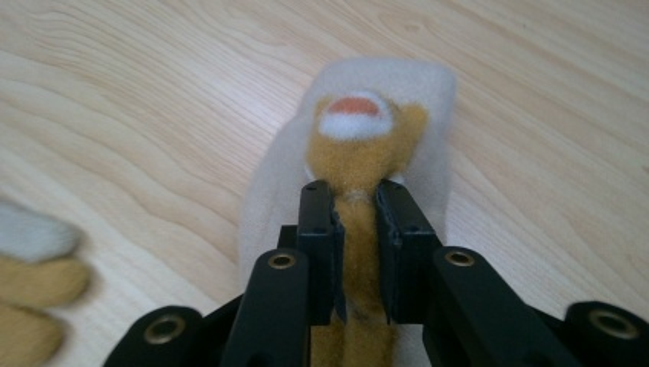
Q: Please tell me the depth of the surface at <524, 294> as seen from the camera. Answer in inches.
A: 6.4
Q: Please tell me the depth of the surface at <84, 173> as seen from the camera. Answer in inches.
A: 6.8
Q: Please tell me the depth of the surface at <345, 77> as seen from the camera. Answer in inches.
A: 7.5
